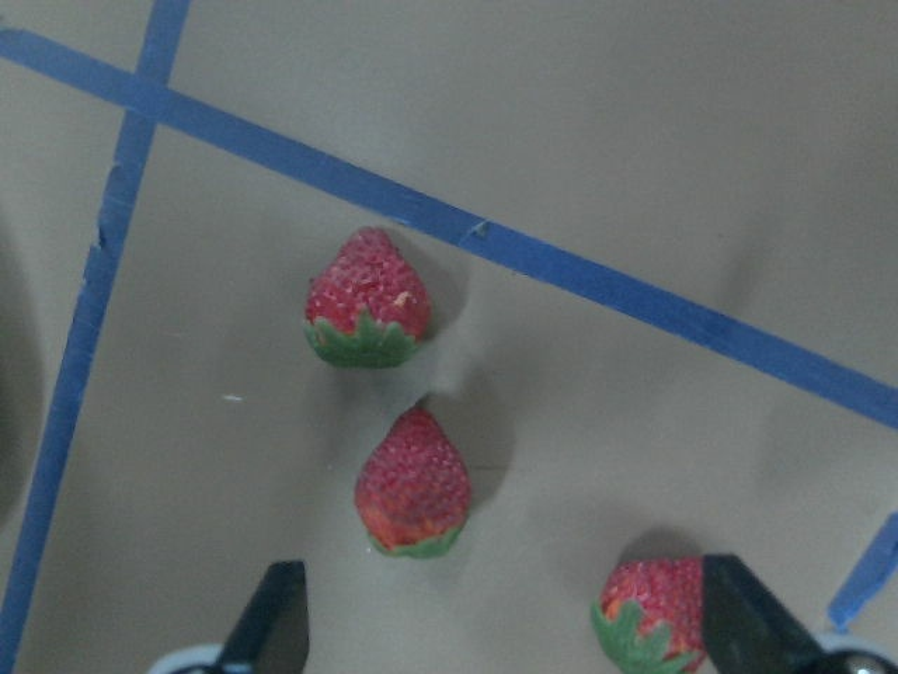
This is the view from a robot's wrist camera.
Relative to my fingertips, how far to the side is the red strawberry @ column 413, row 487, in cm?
About 2 cm left, I think.
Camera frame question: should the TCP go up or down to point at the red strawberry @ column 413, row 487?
The answer is up.
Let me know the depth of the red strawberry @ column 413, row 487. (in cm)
Looks like 17 cm.
